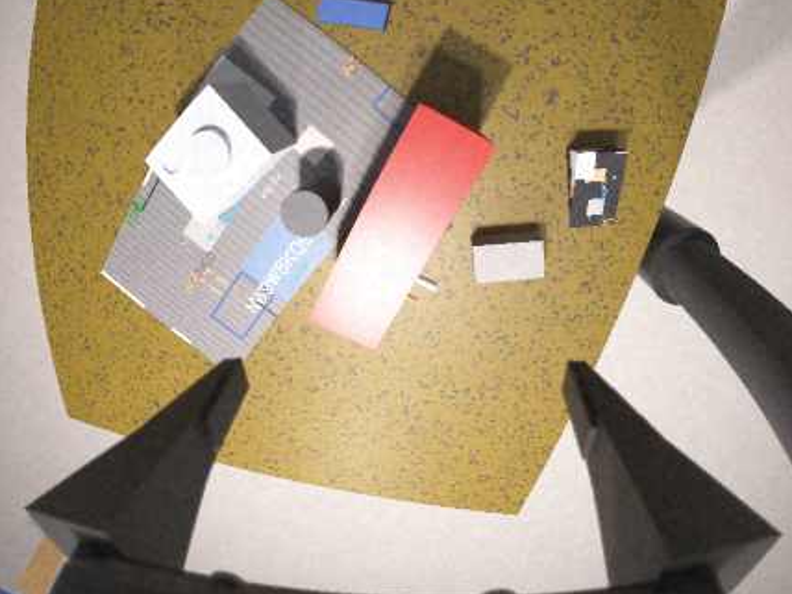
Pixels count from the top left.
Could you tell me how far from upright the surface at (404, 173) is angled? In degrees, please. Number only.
90
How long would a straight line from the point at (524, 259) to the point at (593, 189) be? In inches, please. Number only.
4
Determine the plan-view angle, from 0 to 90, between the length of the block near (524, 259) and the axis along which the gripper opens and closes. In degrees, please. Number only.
6
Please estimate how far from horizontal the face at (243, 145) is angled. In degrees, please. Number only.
1
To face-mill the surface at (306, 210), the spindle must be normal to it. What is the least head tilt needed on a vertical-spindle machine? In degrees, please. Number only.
0
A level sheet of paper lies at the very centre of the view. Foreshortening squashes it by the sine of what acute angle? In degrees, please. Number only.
64
